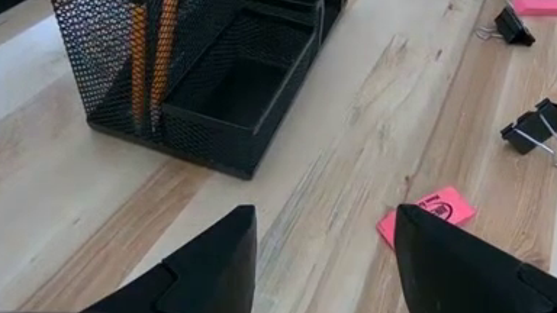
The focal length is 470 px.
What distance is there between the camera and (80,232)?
0.230 meters

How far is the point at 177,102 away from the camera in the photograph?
0.854 feet

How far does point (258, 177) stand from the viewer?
260 millimetres

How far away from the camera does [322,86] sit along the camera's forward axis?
0.317 m

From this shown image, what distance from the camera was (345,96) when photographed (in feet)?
1.020

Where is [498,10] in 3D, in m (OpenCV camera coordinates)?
(0.190, -0.126, 0.399)

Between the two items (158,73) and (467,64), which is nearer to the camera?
(158,73)

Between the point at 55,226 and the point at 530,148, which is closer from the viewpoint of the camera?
the point at 55,226

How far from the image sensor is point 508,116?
0.305 meters

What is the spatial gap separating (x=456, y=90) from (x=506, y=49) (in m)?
0.077

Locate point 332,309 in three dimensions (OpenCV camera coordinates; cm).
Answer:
(2.4, 6.8, 20.9)

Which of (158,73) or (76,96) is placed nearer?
(158,73)

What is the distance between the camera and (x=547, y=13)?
1.303ft

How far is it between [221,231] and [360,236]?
15.7cm

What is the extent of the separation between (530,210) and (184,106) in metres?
0.200

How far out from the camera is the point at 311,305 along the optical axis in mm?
210

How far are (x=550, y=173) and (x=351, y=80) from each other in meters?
0.136
